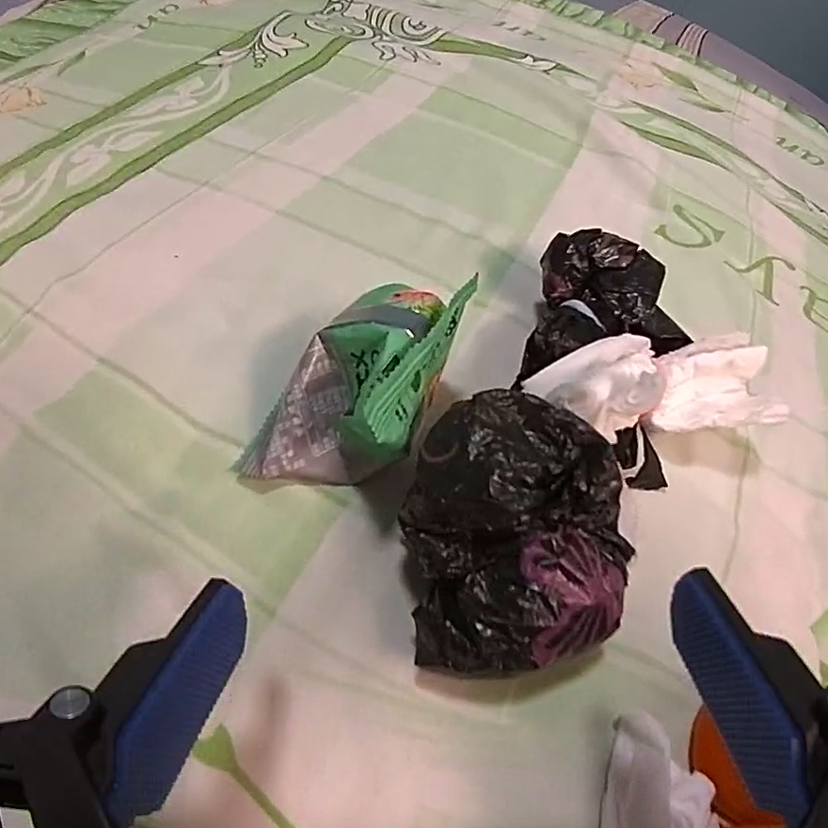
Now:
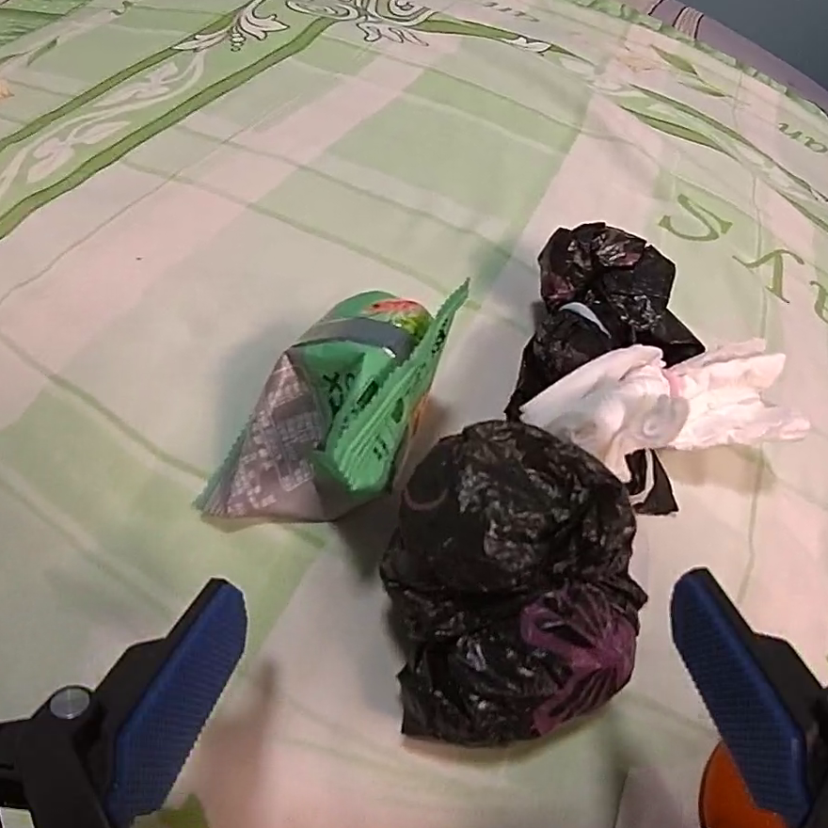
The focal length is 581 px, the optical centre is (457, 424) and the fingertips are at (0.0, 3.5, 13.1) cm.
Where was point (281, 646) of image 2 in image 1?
[306, 593]
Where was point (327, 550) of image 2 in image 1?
[351, 509]
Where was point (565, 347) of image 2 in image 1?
[563, 337]
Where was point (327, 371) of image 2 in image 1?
[355, 349]
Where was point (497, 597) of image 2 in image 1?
[501, 537]
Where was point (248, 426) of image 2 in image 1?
[283, 398]
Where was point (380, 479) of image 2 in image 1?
[400, 438]
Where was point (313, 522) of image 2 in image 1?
[339, 485]
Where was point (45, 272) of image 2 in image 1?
[87, 266]
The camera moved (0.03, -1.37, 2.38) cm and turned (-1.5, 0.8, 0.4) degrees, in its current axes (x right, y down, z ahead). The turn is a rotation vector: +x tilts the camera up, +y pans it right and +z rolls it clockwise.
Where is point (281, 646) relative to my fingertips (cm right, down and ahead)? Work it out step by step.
Match in image 1: (306, 593)
Lens distortion: too large to triangulate
Depth by eye ~ 14.7 cm
Right of the camera ~ -4.9 cm
Down from the camera ~ 6.1 cm
From the fingertips = (right, down, depth) - fingertips = (-4.9, 6.1, 14.7) - (0.0, 3.5, 13.1) = (-4.9, 2.6, 1.6) cm
Would the fingertips close on that exact spot? no
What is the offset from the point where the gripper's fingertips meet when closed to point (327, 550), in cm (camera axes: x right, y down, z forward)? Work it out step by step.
Match in image 1: (351, 509)
Lens distortion: small
Without the rotation = (351, 509) rotated by (1.5, -0.8, -0.4) degrees = (344, 494)
Disparity in y = 494 - 550 = -56 px
Pixels from centre = 494 - 424 = 70 px
Depth = (focal length * move down - pixels from centre * move ahead) / disparity = (581 * (-1.37) - 70 * 2.38) / (-56) = (-795.97 - 166.6) / (-56) = -962.57 / (-56) = 17.2 cm
Right of the camera ~ -4.0 cm
Down from the camera ~ 3.9 cm
From the fingertips = (right, down, depth) - fingertips = (-4.0, 3.9, 17.2) - (0.0, 3.5, 13.1) = (-4.0, 0.4, 4.1) cm
Would the fingertips close on that exact spot? no
